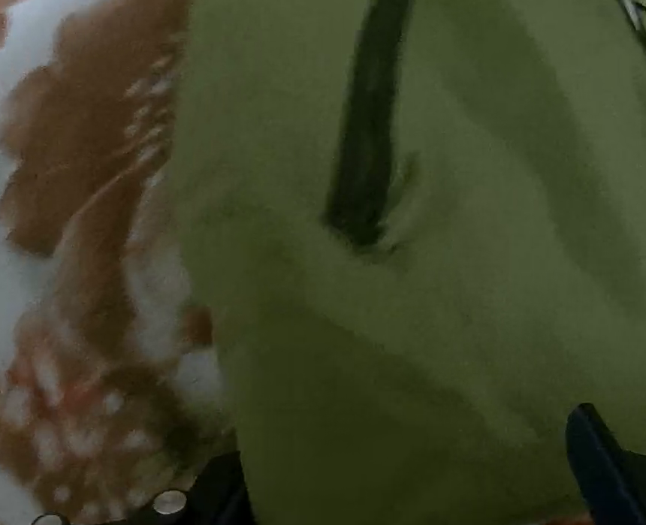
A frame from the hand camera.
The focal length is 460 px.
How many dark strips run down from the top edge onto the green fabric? Just one
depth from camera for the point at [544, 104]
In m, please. 0.212
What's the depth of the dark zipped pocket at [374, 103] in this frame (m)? 0.173
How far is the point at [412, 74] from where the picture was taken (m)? 0.190
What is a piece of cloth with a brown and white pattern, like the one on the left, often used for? Patterned cloth like that is often used to cover a bed or other furniture.
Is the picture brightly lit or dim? The picture is dim, with soft shadows across the fabric.
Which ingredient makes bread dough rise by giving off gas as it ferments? Yeast
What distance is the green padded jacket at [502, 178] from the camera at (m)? 0.187
